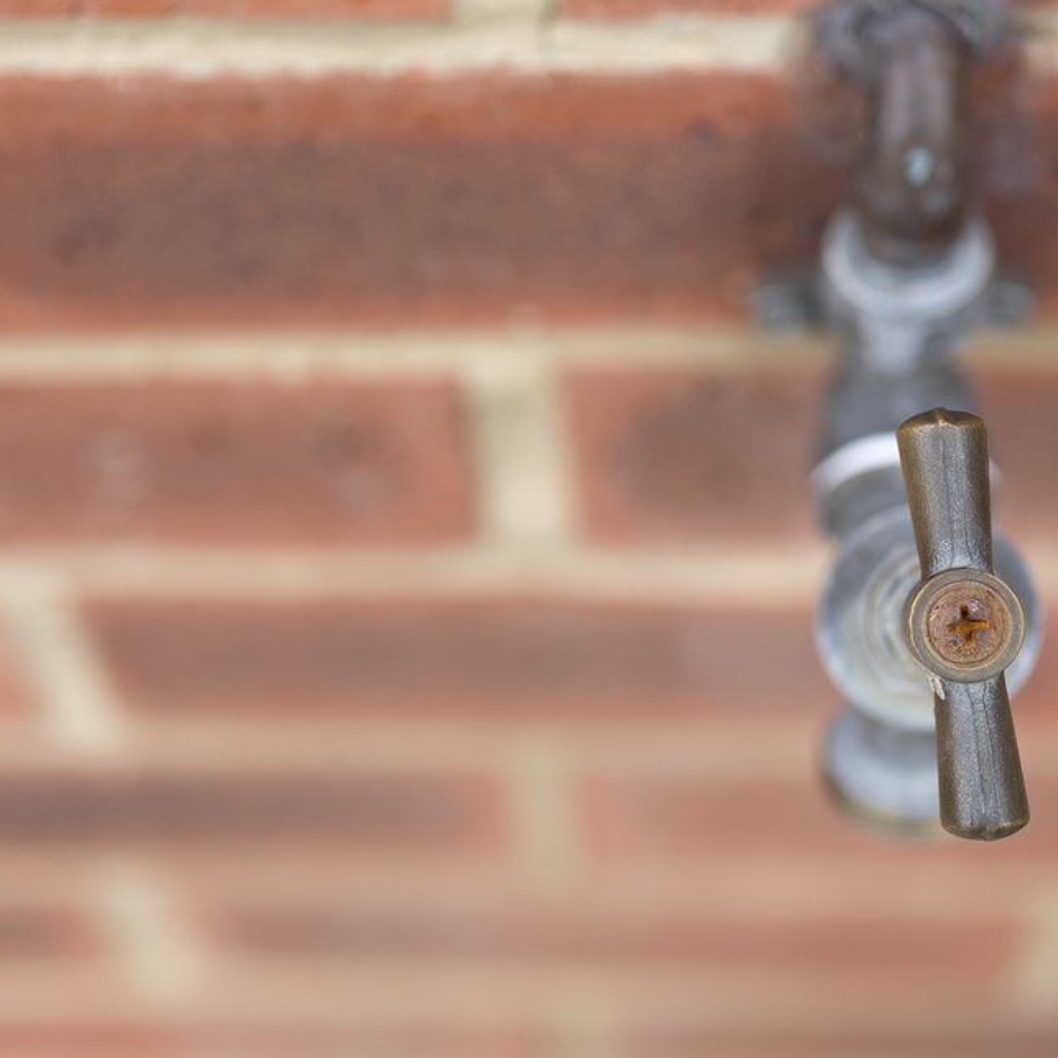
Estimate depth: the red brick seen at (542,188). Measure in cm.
34.0 centimeters or so.
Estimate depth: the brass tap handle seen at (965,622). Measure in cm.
26.8 centimeters or so.
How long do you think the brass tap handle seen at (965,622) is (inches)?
Roughly 2.1 inches at its longest.
